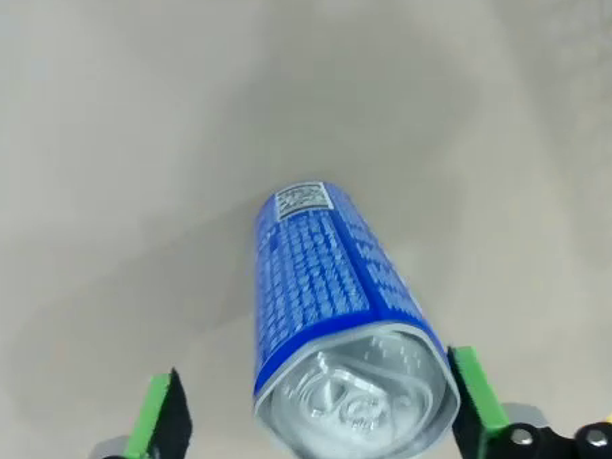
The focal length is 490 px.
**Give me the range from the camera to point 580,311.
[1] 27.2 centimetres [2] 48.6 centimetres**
[1]

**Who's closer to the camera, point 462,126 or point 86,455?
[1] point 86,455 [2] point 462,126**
[2]

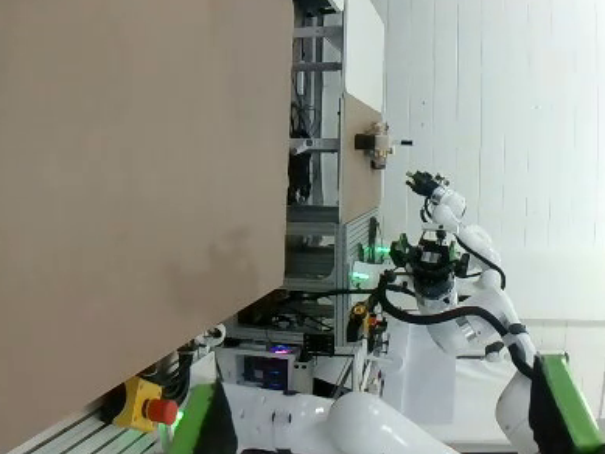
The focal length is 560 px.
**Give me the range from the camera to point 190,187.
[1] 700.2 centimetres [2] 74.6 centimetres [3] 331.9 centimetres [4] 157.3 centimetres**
[2]

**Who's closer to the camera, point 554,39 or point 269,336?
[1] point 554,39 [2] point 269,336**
[2]

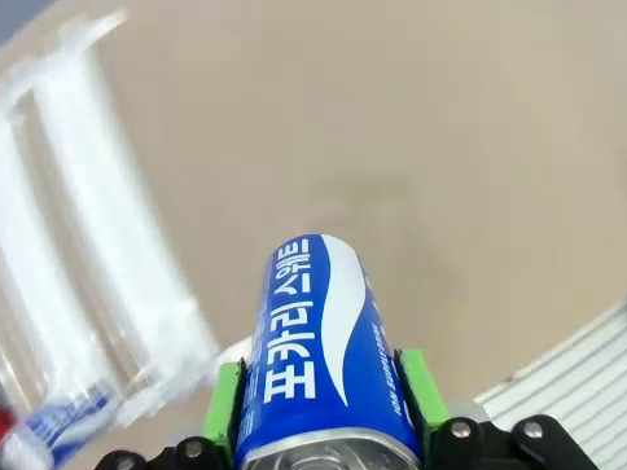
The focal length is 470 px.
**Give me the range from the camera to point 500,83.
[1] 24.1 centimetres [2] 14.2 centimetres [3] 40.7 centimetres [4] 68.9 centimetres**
[3]

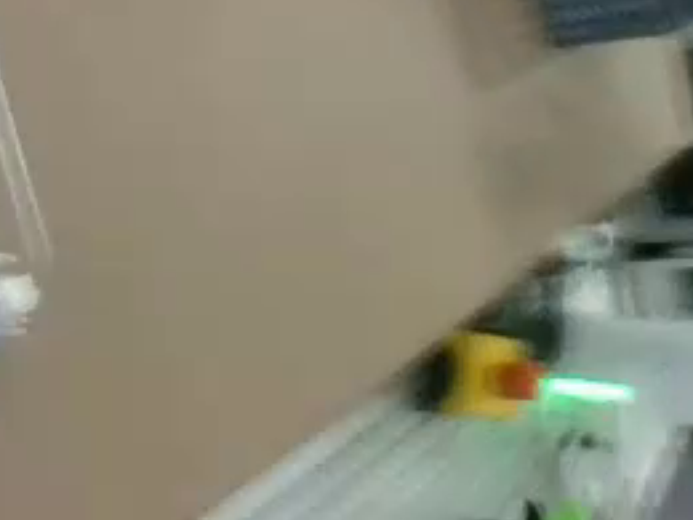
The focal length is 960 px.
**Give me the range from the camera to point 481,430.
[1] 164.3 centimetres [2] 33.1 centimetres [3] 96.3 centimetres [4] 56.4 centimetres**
[3]

